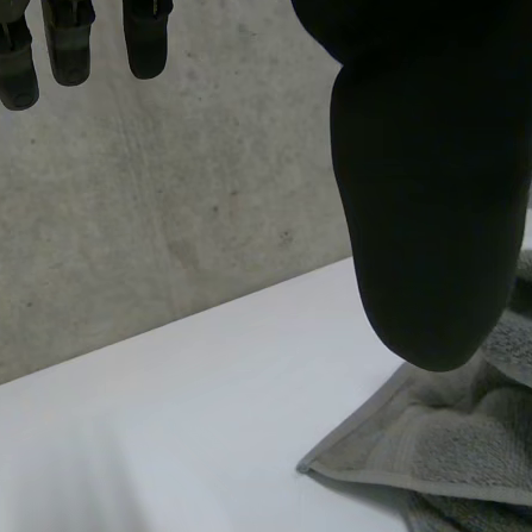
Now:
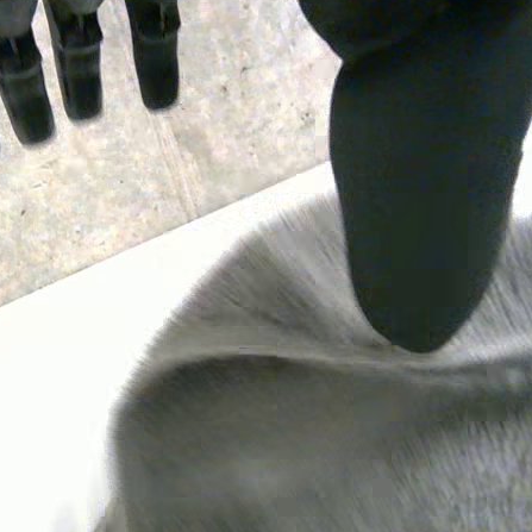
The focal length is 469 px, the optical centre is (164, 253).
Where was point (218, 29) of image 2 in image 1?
[214, 160]
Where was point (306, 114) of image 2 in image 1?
[285, 233]
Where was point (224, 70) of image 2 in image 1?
[216, 194]
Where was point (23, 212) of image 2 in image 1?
[29, 304]
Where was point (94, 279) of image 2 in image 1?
[85, 369]
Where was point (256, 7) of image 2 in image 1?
[248, 143]
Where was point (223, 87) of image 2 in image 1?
[214, 208]
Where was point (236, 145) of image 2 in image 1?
[221, 257]
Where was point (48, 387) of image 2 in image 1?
[36, 480]
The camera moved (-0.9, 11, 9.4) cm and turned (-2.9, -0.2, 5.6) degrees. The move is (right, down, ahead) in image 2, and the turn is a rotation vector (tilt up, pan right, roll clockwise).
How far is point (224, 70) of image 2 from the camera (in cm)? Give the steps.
In image 1: (216, 194)
Lens distortion: small
Corrected for the turn = (216, 194) rotated by (2.9, 0.2, -5.6) degrees = (211, 165)
Shift in y = 165 - 70 = 95 px
Pixels from centre = 165 - 253 = -88 px
Depth = (focal length × move down - pixels from centre × move ahead) / shift = (469 × 11 - (-88) × 9.4) / 95 = (5159 - (-827.2)) / 95 = 5986.2 / 95 = 63.0 cm
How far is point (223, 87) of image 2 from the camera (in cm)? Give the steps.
In image 1: (214, 208)
Lens distortion: small
Corrected for the turn = (214, 208) rotated by (2.9, 0.2, -5.6) degrees = (210, 179)
Shift in y = 179 - 87 = 92 px
Pixels from centre = 179 - 253 = -74 px
Depth = (focal length × move down - pixels from centre × move ahead) / shift = (469 × 11 - (-74) × 9.4) / 92 = (5159 - (-695.6)) / 92 = 5854.6 / 92 = 63.6 cm
